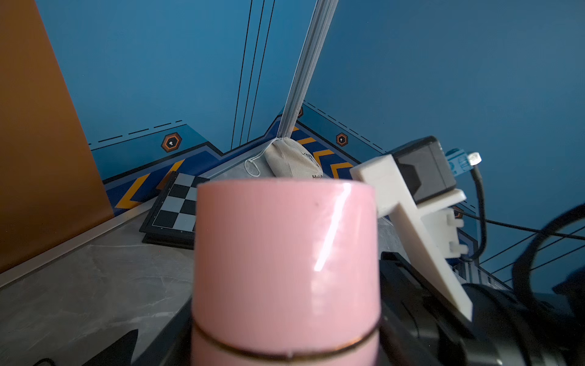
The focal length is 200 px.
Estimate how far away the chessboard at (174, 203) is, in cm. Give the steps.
Actual size: about 15.8 cm
Edge pixels: (165, 245), (181, 173)
Apparent size = sqrt((181 - 165)^2 + (245 - 173)^2) = 74 px
Distance = focal length * actual size / apparent size = 200 * 15.8 / 74 = 42.7 cm
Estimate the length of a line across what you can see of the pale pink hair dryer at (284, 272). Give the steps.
Actual size: about 6.3 cm
Edge pixels: (195, 272), (378, 272)
Apparent size = 378 - 195 = 183 px
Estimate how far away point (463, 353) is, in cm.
6.1
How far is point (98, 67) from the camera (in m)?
0.282
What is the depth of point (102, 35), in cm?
26.8
